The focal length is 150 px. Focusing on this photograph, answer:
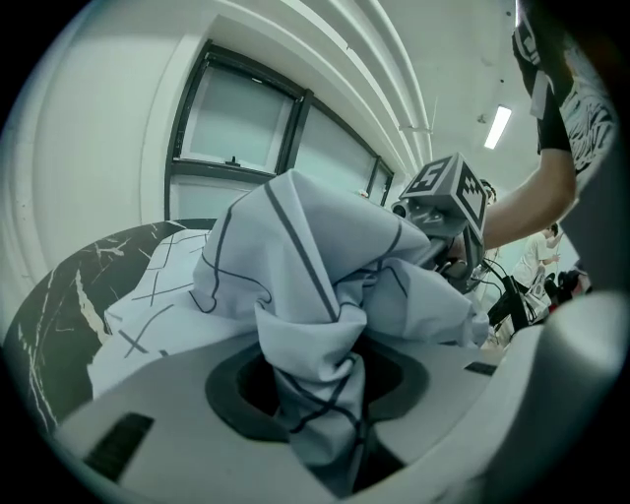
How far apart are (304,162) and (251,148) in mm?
528

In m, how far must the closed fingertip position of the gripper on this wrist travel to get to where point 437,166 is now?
0.195

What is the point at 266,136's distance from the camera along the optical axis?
98.9 cm

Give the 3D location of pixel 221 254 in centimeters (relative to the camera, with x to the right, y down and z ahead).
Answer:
(-5.6, 0.3, 8.2)

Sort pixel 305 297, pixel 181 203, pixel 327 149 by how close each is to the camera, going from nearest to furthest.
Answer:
pixel 305 297 < pixel 181 203 < pixel 327 149

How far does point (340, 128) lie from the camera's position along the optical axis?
4.600 feet

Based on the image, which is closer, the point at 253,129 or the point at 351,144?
the point at 253,129

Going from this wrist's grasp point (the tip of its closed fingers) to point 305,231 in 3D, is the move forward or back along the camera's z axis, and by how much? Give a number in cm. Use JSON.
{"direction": "back", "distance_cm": 3.8}

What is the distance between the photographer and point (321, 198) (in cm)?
7.6

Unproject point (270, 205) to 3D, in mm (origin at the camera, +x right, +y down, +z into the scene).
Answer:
(-23, -23, 74)

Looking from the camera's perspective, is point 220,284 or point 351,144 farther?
point 351,144

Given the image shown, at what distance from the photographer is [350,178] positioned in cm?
192.4

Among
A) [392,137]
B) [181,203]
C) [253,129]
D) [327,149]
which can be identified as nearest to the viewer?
[181,203]

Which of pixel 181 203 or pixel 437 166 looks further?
pixel 181 203

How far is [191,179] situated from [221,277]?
1.122 meters

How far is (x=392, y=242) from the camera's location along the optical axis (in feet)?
0.281

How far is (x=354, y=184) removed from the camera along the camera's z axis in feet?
6.750

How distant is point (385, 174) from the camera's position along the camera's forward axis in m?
2.633

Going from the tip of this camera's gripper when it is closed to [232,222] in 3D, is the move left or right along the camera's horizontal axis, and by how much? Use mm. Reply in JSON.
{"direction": "left", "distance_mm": 55}

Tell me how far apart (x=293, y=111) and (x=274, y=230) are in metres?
1.465

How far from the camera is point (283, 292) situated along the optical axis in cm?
7.2

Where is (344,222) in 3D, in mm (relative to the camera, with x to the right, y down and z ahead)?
(16, -14, 79)

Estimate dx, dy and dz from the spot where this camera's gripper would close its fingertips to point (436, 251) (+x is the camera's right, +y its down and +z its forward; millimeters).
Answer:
(103, -51, 2)

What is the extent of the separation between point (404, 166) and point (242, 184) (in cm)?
296.3

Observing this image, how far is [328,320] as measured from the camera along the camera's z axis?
0.234 feet

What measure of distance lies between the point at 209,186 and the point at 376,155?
93.71 inches

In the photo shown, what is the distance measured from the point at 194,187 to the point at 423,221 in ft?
3.963
